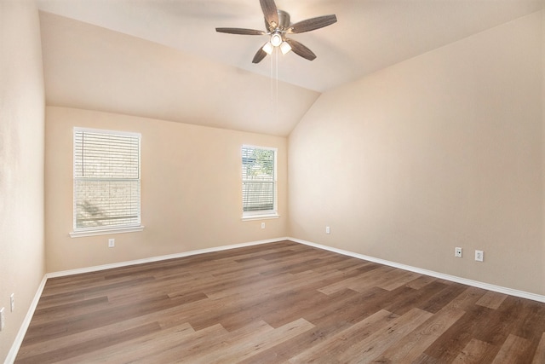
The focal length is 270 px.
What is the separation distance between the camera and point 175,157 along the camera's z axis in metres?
4.64

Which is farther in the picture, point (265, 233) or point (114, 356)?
point (265, 233)

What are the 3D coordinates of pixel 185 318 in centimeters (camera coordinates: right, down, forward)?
(-82, 128, 252)

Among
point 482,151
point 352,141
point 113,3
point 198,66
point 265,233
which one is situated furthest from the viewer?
point 265,233

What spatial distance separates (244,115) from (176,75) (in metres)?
1.47

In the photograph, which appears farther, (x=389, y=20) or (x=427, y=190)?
(x=427, y=190)

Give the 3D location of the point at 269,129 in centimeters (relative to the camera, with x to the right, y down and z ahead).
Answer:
(-6, -111, 562)

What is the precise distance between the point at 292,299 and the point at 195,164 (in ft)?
9.74

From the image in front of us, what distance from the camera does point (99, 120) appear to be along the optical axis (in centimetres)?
397

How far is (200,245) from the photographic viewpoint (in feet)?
16.1

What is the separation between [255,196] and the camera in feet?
18.8

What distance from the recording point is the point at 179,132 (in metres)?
4.67

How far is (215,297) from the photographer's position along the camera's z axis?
297 cm

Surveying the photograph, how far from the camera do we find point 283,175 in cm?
603

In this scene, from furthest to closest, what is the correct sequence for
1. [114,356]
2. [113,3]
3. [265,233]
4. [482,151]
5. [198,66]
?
[265,233], [198,66], [482,151], [113,3], [114,356]

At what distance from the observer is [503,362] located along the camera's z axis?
6.14ft

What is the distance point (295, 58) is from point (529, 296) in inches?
155

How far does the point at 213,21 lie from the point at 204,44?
1.51ft

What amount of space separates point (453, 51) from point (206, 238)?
4.68 m

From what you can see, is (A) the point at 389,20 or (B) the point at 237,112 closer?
(A) the point at 389,20

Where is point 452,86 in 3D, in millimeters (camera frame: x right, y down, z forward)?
(2287, -1211, 3408)

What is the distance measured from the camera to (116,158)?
416 cm

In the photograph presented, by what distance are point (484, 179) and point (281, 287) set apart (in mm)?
2727
